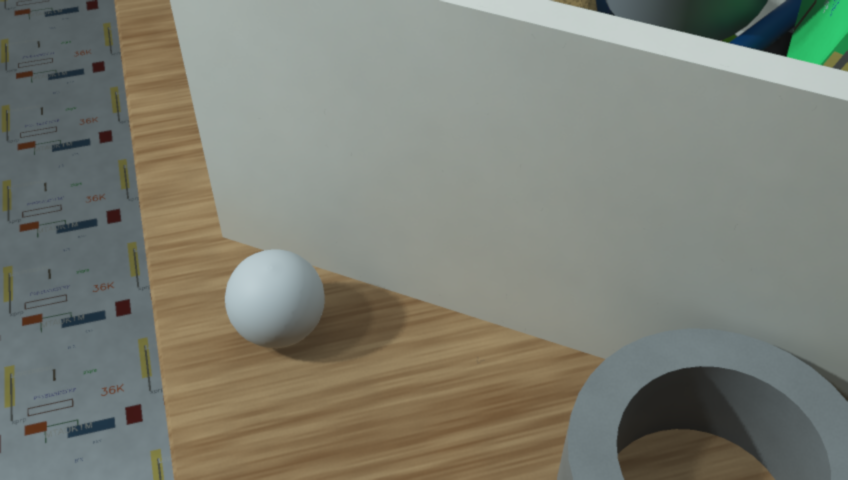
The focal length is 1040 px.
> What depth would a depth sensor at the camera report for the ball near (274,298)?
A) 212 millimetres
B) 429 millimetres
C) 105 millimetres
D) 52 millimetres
B
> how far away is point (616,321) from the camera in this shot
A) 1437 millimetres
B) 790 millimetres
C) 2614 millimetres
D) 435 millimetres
D
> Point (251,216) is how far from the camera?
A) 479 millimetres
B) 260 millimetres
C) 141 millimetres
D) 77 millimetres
A
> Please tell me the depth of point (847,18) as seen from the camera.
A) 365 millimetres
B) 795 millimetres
A
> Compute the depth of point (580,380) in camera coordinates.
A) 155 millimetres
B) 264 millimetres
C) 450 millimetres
C
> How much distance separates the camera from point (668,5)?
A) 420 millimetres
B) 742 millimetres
A
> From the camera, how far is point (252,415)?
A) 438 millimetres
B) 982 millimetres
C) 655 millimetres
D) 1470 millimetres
A
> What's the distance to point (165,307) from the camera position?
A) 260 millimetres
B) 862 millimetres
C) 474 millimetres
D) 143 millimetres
C
